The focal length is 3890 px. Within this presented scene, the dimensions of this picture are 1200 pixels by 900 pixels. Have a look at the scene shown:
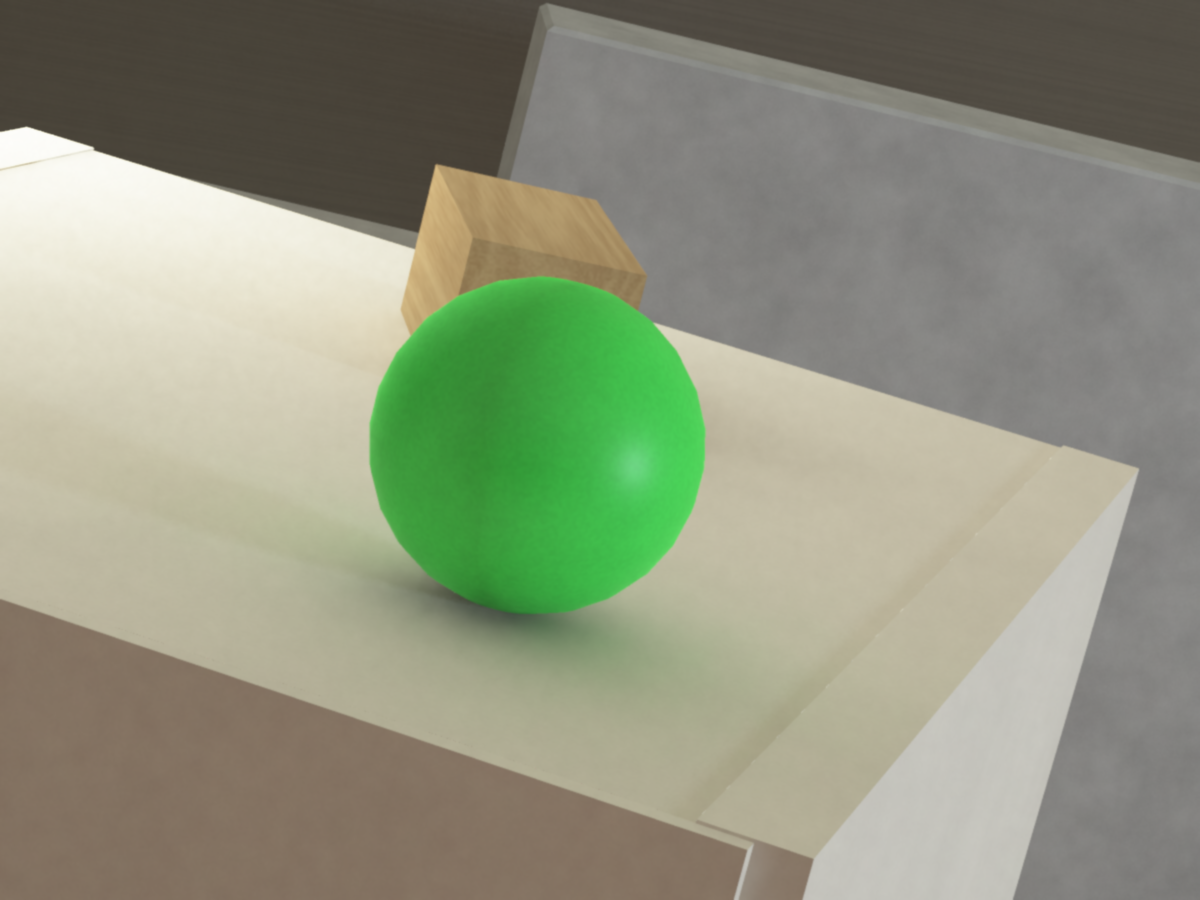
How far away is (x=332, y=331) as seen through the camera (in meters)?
0.709

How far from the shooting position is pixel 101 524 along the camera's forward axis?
552 mm

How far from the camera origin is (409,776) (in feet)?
1.626

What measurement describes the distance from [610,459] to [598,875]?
69mm

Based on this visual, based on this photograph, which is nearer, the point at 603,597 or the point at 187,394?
the point at 603,597

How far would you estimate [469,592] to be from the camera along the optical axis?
55.0cm

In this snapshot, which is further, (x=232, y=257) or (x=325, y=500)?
(x=232, y=257)

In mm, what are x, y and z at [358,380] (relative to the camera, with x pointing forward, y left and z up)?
(677, 42, 12)

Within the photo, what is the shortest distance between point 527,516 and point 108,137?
2.924 m

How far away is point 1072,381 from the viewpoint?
2686 mm

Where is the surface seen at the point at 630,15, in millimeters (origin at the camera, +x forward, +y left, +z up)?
(3578, -28, 400)

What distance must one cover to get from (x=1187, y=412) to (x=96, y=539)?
86.82 inches

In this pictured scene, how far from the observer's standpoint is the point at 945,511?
0.693 m

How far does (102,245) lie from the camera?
730mm

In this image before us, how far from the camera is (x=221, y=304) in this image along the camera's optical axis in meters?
0.707

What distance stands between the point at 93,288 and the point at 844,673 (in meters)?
0.186

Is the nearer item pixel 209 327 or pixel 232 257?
pixel 209 327
